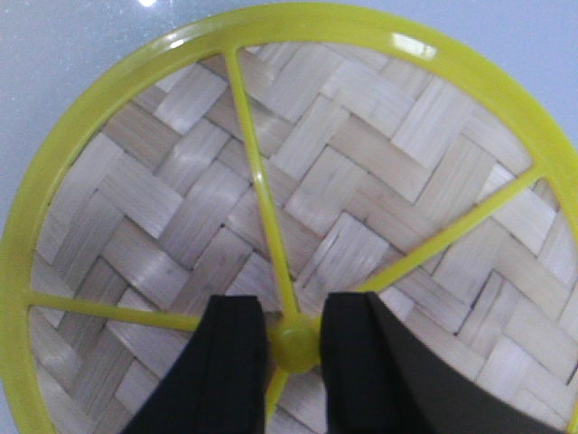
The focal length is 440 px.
Operator: What's the camera depth reading for pixel column 545, row 324?
Robot: Roughly 5.7 inches
Operator: what is distance between pixel column 550, row 260 and pixel column 319, row 221
Robot: Roughly 3.0 inches
Operator: From the viewpoint of this shot, is pixel column 319, row 221 under 4 inches away? Write 1 for yes and 0 for no.
Robot: 0
Operator: Quick one: depth of pixel column 448, row 97?
Robot: Roughly 5.8 inches
Operator: Which is at less depth: pixel column 345, row 98 or pixel column 447, row 23?
Robot: Pixel column 345, row 98
